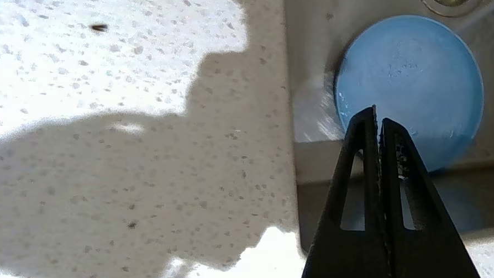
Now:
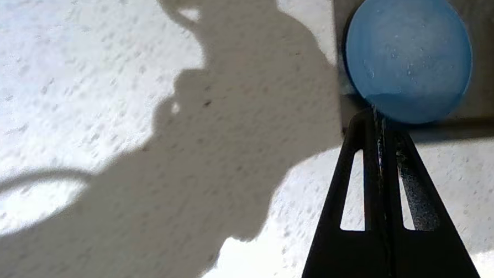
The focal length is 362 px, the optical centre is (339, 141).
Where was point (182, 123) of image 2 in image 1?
[100, 250]
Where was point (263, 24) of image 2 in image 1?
[200, 122]
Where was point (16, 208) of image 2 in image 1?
out of view
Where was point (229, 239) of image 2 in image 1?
out of view
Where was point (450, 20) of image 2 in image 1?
[458, 53]
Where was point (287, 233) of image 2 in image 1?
out of view
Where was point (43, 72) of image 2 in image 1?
out of view
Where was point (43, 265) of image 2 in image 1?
out of view
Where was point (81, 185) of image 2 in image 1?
out of view
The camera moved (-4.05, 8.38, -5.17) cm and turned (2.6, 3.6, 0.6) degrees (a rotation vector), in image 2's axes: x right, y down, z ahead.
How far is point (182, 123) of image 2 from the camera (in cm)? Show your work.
In image 1: (100, 250)
Lens distortion: small
Corrected for the turn = (100, 250) rotated by (-2.6, -3.6, -0.6) degrees = (63, 276)
Disparity in y = 276 - 123 = 153 px
Pixels from centre = 276 - 141 = 135 px
Depth = (focal length · move down - pixels from centre · move ahead) / disparity = (362 · 8.38 - 135 · (-5.17)) / 153 = (3033.56 - (-697.95)) / 153 = 3731.51 / 153 = 24.4 cm
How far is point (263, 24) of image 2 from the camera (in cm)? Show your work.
In image 1: (200, 122)
Lens distortion: small
Corrected for the turn = (200, 122) rotated by (-2.6, -3.6, -0.6) degrees = (173, 140)
Disparity in y = 140 - 24 = 116 px
Pixels from centre = 140 - 141 = -1 px
Depth = (focal length · move down - pixels from centre · move ahead) / disparity = (362 · 8.38 - (-1) · (-5.17)) / 116 = (3033.56 - 5.17) / 116 = 3028.39 / 116 = 26.1 cm
